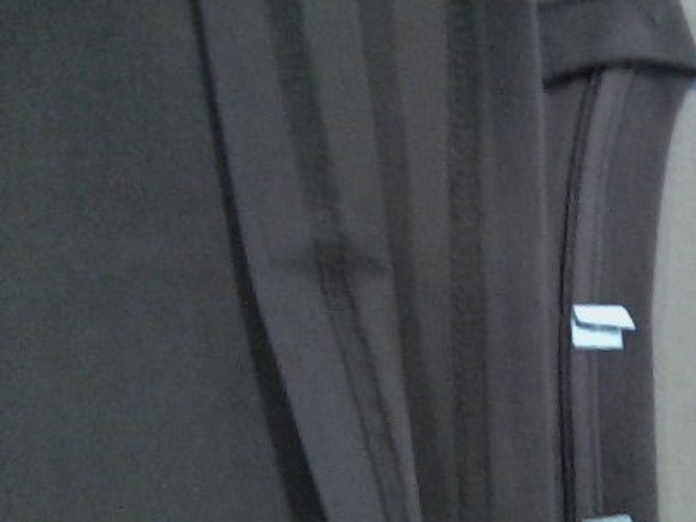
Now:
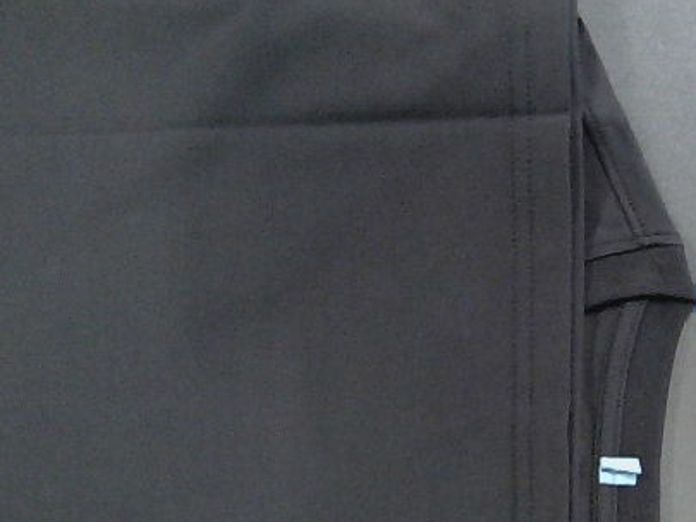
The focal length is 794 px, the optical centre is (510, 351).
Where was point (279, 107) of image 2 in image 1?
out of view
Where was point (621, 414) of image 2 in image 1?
[600, 239]
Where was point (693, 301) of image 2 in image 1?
[692, 73]
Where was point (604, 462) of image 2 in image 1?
[580, 313]
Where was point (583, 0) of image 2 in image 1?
out of view
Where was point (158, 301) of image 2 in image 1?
out of view
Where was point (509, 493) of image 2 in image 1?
[435, 370]
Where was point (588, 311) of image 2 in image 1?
[545, 84]
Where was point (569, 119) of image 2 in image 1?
out of view
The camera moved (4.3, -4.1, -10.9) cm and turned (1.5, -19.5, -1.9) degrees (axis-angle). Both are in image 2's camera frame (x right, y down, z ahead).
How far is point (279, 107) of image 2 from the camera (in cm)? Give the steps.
In image 1: out of view, so can't triangulate
Depth by eye ~ 29.3 cm
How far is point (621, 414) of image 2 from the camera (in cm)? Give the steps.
In image 1: (600, 239)
Lens distortion: small
Without the rotation = (600, 239) rotated by (-1.5, 19.5, 1.9) degrees = (900, 258)
Disparity in x = 900 - 621 = 279 px
Pixels from centre = 900 - 510 = 390 px
Depth = (focal length * move right - pixels from centre * move ahead) / disparity = (794 * 4.3 - 390 * (-10.9)) / 279 = (3414.2 - (-4251)) / 279 = 7665.2 / 279 = 27.5 cm
